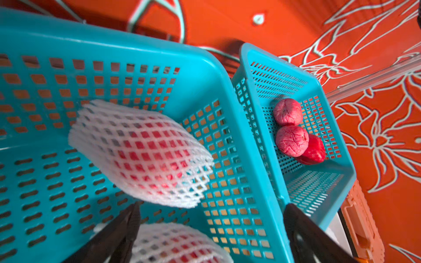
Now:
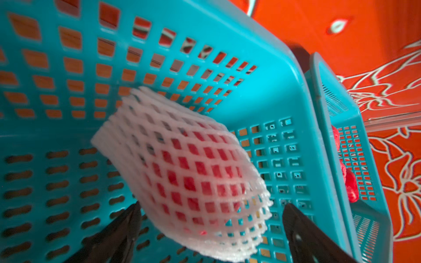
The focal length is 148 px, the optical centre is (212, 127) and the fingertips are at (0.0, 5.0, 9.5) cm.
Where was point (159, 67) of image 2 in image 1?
[102, 83]
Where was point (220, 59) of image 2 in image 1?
[144, 69]
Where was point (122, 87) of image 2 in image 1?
[82, 101]
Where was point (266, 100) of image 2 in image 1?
[201, 89]
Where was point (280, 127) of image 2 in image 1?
[213, 108]
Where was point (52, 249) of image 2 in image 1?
[57, 216]
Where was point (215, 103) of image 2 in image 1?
[163, 99]
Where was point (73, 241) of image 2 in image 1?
[70, 210]
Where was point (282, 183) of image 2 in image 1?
[229, 146]
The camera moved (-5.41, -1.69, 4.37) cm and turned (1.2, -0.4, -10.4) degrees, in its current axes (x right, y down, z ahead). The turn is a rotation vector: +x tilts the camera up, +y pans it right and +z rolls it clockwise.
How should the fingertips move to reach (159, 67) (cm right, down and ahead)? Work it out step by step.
Match in image 1: (102, 83)
Lens distortion: small
Corrected for the turn = (102, 83) rotated by (-1.2, 0.4, 10.4) degrees = (114, 68)
Shift in x = 114 - 159 = -45 px
Pixels from centre = 114 - 212 = -98 px
Depth = (focal length * move right - pixels from centre * move ahead) / shift = (148 * (-5.41) - (-98) * 4.37) / (-45) = (-800.68 - (-428.26)) / (-45) = -372.42 / (-45) = 8.3 cm
Right of the camera: about -3.0 cm
Down from the camera: about -3.2 cm
From the fingertips = (right, down, depth) - fingertips = (-3.0, -3.2, 8.3) - (0.0, 5.0, 9.5) = (-3.0, -8.2, -1.2) cm
Is that point where the fingertips would close? no
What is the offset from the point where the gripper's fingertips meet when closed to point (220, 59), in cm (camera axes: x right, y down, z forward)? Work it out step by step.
Match in image 1: (144, 69)
Lens distortion: small
Corrected for the turn = (144, 69) rotated by (-1.2, 0.4, 10.4) degrees = (157, 62)
Shift in x = 157 - 220 = -63 px
Pixels from centre = 157 - 212 = -55 px
Depth = (focal length * move right - pixels from centre * move ahead) / shift = (148 * (-5.41) - (-55) * 4.37) / (-63) = (-800.68 - (-240.35)) / (-63) = -560.33 / (-63) = 8.9 cm
Right of the camera: about 0.4 cm
Down from the camera: about -3.8 cm
From the fingertips = (right, down, depth) - fingertips = (0.4, -3.8, 8.9) - (0.0, 5.0, 9.5) = (0.4, -8.8, -0.6) cm
Is that point where the fingertips would close? no
